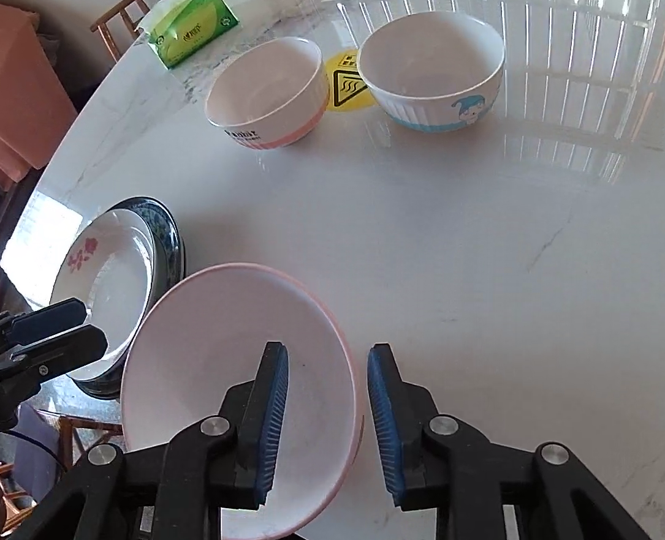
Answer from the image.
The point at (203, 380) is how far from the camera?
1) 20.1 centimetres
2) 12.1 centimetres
1
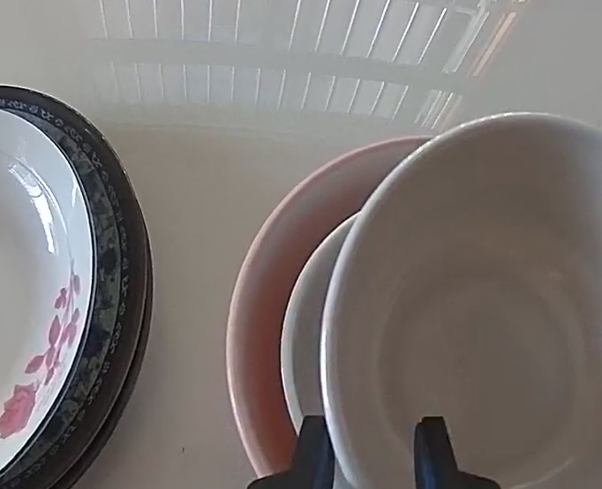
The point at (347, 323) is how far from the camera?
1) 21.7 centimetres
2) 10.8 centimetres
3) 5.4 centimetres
2
